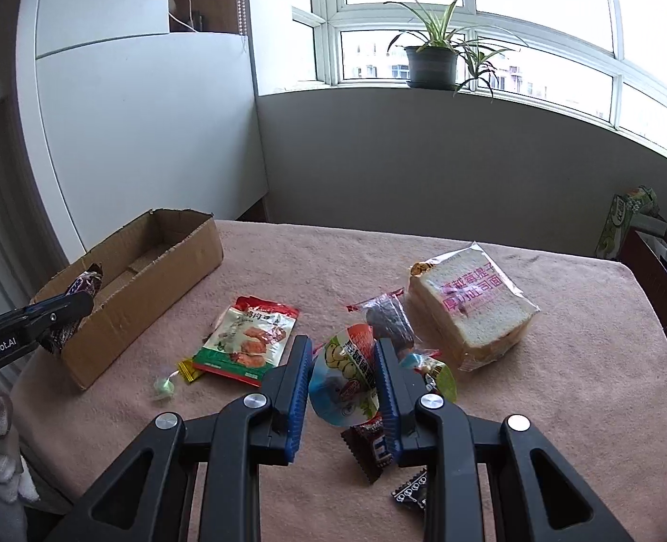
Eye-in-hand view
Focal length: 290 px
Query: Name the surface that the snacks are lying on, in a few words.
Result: A table with a pinkish, fuzzy cover
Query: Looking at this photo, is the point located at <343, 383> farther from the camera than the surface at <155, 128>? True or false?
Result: false
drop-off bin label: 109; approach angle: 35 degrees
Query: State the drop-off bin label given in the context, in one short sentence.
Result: The drop-off bin label is 109.
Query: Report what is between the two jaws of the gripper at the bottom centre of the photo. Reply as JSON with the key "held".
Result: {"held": "colourful snack package"}
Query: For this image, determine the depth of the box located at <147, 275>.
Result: about 26 cm
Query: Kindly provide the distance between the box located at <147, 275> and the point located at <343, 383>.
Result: about 25 cm
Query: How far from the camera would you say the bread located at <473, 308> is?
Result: about 23 cm
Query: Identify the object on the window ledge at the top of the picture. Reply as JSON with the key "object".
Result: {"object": "potted plant"}
